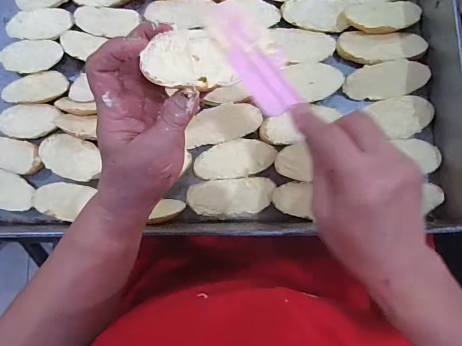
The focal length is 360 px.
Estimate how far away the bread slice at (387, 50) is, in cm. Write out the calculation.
Edge pixels: (336, 47), (427, 49)
True span: about 10.2 cm
Span in pixels = sqrt((427 - 336)^2 + (49 - 47)^2) = 91 px
Depth = focal length * true span / span in pixels = 360 * 10.2 / 91 = 40.4 cm
